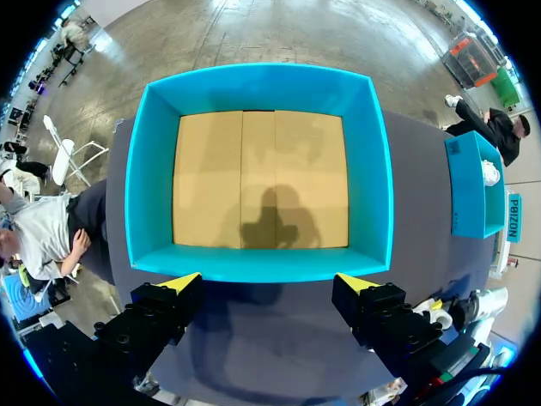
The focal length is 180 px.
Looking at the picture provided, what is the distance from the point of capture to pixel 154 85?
21.0cm

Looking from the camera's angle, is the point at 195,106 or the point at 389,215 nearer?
the point at 389,215

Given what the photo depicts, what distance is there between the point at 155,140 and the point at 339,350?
63.6 centimetres

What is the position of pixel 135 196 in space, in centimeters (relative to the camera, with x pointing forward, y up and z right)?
(21.6, 1.0, -20.1)

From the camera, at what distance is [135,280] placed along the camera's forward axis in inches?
13.07

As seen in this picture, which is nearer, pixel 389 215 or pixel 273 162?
pixel 389 215

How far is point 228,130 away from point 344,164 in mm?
244

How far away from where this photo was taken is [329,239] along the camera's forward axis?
0.338m

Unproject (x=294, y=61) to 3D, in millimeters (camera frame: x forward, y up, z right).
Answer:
(1155, 1172, 204)

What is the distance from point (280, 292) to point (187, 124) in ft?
1.334

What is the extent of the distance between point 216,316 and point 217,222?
0.214m

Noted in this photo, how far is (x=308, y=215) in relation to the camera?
0.339 m

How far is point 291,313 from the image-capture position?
337 millimetres

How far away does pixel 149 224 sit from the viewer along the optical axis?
253 mm

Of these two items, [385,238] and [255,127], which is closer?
[385,238]

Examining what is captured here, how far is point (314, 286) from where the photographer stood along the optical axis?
340 millimetres

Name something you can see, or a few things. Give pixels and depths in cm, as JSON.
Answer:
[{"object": "teal box", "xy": [253, 78], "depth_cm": 24.0}]

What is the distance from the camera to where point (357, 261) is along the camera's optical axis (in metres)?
0.238
